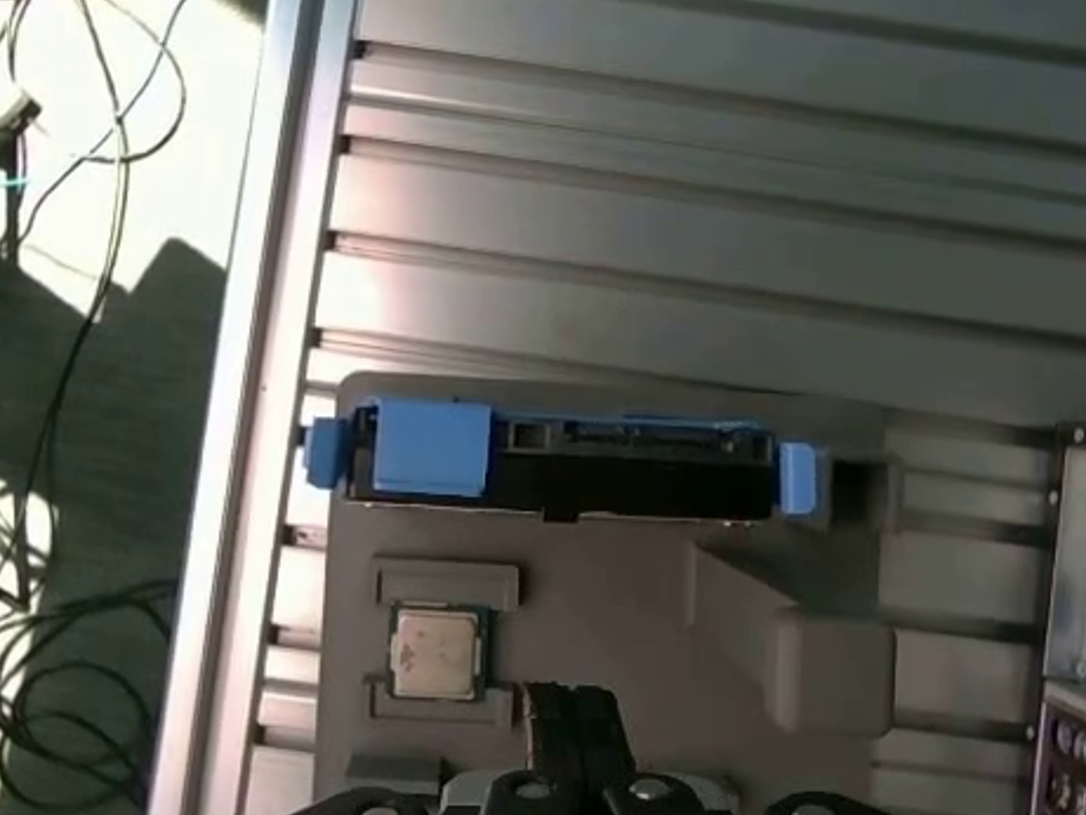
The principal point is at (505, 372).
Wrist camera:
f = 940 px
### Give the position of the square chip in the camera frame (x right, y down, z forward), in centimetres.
(-2.6, 10.1, 35.0)

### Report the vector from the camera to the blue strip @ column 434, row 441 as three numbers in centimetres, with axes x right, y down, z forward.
(-1.6, 1.6, 21.5)

